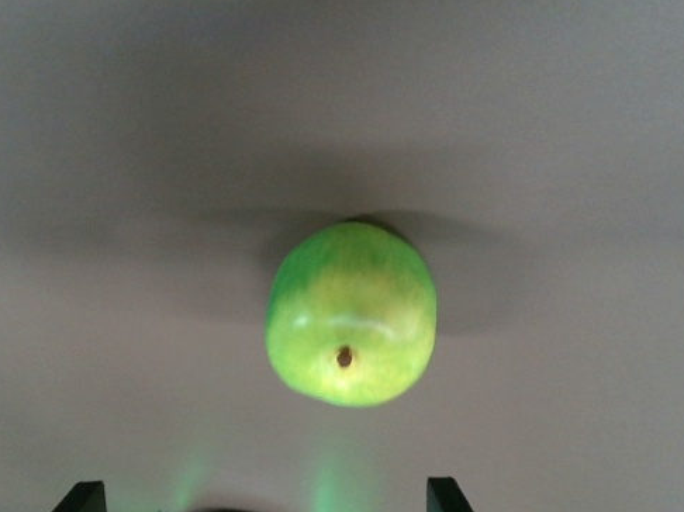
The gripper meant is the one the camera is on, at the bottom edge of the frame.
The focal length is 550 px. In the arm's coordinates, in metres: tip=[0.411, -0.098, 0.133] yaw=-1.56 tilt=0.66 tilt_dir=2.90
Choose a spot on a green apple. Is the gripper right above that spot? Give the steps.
Green apple: pixel (351, 322)
Spot straight below the gripper: (316, 282)
Offset right in the picture ≈ 0.017 m
Offset up in the picture ≈ -0.008 m
Picture right, in the arm's axes = (cos(yaw), sin(yaw)) = (cos(-1.56), sin(-1.56)) = (0.011, -1.000)
Picture up, in the arm's axes = (-sin(yaw), cos(yaw)) = (1.000, 0.011)
Move = offset right × picture right + offset up × picture up = 0.017 × (0.011, -1.000) + (-0.008) × (1.000, 0.011) = (-0.008, -0.017) m
New position = tip + move = (0.411, -0.098) + (-0.008, -0.017) = (0.403, -0.115) m
Distance to move = √((-0.008)² + (-0.017)²) = 0.019 m
Lined up (within 0.02 m)? 0.019 < 0.02, so yes
